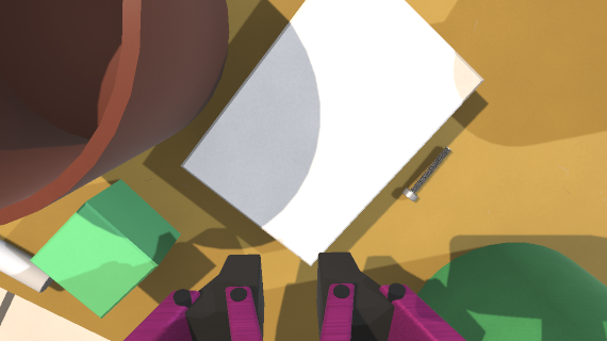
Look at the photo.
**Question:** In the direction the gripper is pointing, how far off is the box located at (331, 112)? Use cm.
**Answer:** 3.5 centimeters

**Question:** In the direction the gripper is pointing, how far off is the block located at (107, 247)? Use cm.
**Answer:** 1.5 centimeters

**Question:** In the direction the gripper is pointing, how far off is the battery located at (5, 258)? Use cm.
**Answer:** 3.3 centimeters

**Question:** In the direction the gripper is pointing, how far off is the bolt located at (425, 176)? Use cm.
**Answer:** 4.2 centimeters

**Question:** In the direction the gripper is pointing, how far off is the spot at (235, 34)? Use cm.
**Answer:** 6.6 centimeters

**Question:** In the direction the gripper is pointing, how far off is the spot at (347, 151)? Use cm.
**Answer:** 3.1 centimeters

